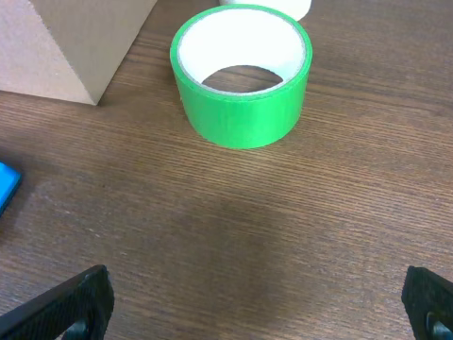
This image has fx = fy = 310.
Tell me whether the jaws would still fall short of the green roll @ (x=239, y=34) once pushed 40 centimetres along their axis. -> no
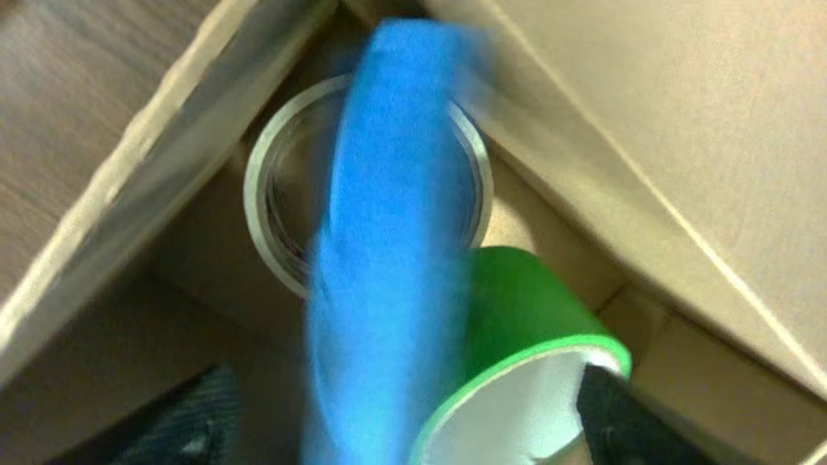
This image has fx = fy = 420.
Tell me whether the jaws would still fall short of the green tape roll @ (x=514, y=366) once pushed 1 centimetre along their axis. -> yes
